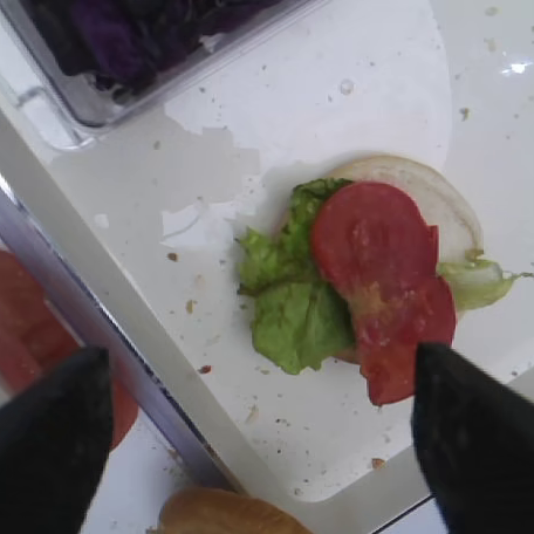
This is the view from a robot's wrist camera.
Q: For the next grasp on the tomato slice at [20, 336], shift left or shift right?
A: left
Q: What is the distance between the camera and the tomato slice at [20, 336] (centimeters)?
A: approx. 18.2 centimetres
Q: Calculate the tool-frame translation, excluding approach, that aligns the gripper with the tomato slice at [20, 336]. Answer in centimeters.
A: 7.6 centimetres to the left; 2.1 centimetres down
